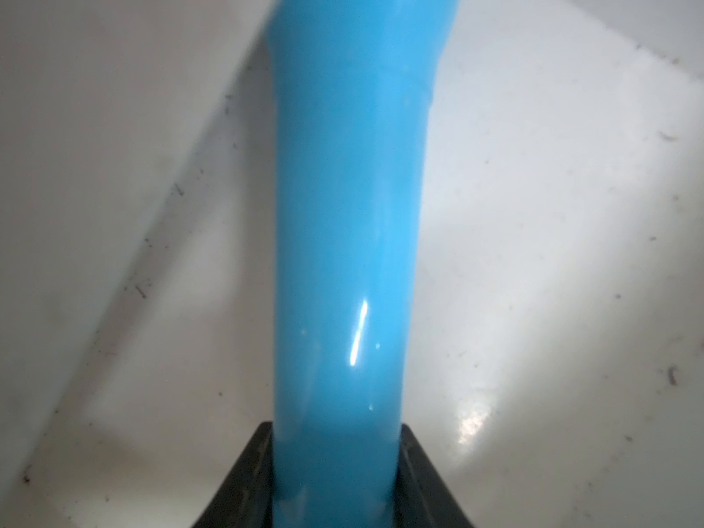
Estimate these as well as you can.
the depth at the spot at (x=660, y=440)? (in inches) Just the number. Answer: 3.7
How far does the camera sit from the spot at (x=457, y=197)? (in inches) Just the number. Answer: 3.7
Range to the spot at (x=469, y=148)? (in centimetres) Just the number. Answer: 9.2
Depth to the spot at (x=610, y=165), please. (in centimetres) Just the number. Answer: 9.1
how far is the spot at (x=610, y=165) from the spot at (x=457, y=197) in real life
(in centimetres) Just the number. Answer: 4.3
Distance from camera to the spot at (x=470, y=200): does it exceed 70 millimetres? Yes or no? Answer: yes
